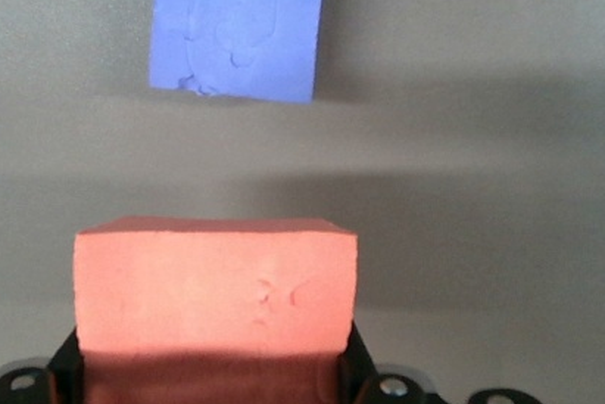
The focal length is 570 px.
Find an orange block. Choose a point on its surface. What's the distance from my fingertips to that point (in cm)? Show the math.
Where the fingertips would meet: pixel (220, 350), depth ≈ 16.4 cm
Orange block: pixel (214, 323), depth ≈ 13.1 cm
Ahead = object depth - fingertip depth = 13.1 - 16.4 = -3.3 cm
Right of the fingertips ≈ 0.1 cm
Down from the fingertips ≈ -1.9 cm
Total distance = √(ahead² + right² + down²) = √((-3.3)² + 0.1² + (-1.9)²) = 3.8 cm
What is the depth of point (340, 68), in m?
0.26
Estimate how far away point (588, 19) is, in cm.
25.1
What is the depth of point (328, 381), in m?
0.13
